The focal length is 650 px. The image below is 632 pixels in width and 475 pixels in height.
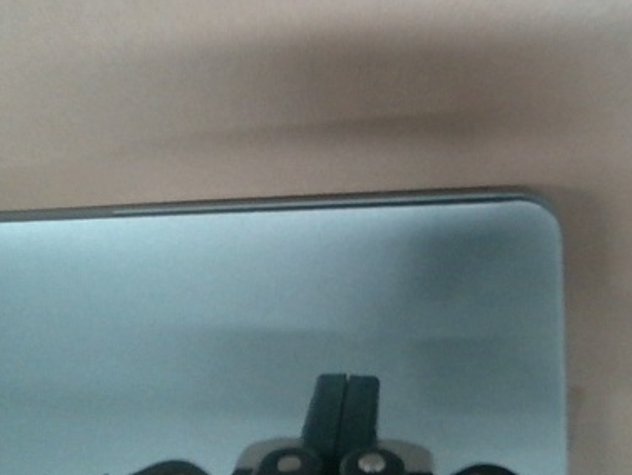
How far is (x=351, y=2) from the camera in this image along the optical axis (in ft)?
0.54

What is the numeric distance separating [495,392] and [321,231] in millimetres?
68

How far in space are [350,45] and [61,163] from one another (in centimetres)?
9.7

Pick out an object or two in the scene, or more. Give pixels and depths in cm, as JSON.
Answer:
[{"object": "lid", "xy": [191, 296], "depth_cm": 20.0}]

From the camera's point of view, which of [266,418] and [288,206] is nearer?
[288,206]

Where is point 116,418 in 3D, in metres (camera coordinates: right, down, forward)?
(-0.065, 0.059, 0.226)

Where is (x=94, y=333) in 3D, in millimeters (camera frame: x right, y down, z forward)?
(-69, 30, 215)

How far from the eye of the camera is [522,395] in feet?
0.60

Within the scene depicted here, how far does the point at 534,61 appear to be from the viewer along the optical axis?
15.7 centimetres

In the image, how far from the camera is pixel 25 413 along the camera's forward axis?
236 millimetres

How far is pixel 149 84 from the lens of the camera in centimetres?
18.8

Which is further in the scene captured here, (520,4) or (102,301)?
(102,301)

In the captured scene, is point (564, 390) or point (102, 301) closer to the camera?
point (564, 390)

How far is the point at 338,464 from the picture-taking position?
0.13 m

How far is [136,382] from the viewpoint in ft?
0.71

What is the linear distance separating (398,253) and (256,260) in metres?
0.04

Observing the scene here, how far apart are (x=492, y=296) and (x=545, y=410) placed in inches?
1.52

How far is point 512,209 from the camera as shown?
163mm
